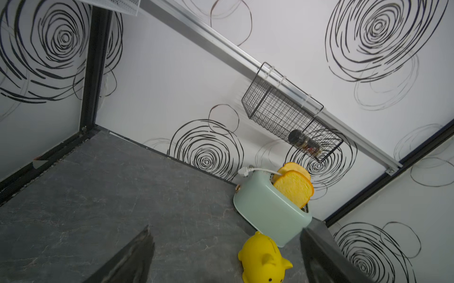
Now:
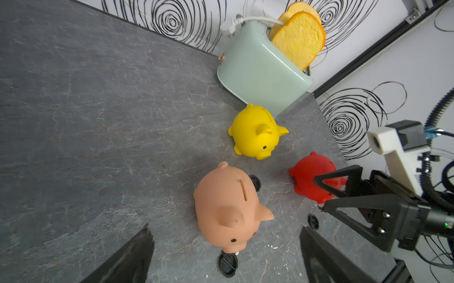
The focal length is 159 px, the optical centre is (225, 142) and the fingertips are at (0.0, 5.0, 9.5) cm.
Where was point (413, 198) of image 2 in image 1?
out of view
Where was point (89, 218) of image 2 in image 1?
out of view
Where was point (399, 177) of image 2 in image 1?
out of view
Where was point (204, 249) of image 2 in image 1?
out of view
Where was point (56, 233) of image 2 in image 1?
out of view
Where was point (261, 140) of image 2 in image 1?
[267, 271]
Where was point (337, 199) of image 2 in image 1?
out of view
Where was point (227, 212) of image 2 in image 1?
out of view
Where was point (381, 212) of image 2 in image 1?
out of view
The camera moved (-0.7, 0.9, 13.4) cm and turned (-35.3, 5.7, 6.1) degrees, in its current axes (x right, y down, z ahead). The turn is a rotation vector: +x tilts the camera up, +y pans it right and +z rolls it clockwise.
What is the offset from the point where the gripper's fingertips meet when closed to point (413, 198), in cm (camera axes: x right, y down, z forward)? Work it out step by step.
Same point in image 1: out of view, so can't triangulate
Depth by eye ~ 19.5 cm
Right of the camera ~ 23.1 cm
Down from the camera ~ 6.4 cm
Offset = (right, down, depth) - fingertips = (23.1, 6.4, 19.5) - (0.0, 5.0, 9.5) = (23.1, 1.4, 10.0) cm
Between the fingers? no
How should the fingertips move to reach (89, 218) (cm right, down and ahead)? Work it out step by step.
Same point in image 1: out of view, so can't triangulate
Depth by eye ~ 21.5 cm
Right of the camera ~ -18.4 cm
Down from the camera ~ 9.5 cm
Offset = (right, down, depth) - fingertips = (-18.4, 9.5, 21.5) - (0.0, 5.0, 9.5) = (-18.4, 4.5, 12.0) cm
Between the fingers? no
